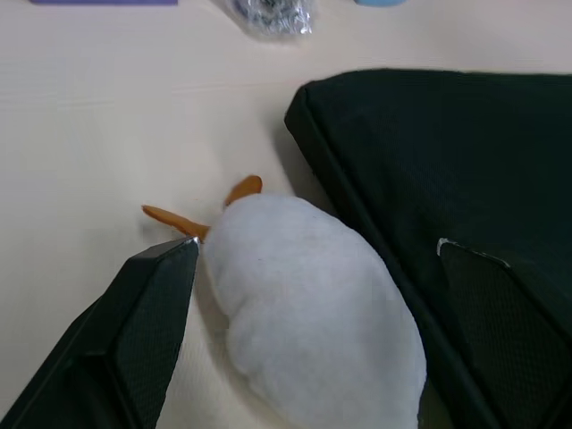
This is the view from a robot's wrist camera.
point (137, 222) vs the plush toy seen at (312, 303) nearer = plush toy seen at (312, 303)
depth to point (307, 46) (mm) = 299
3D dist the plush toy seen at (312, 303) to point (307, 46) (mm) = 255
point (216, 160) depth from viewpoint (mm) = 193
depth reading for point (195, 190) (mm) = 177
point (216, 160) ↔ point (137, 222) distance (mm) = 56
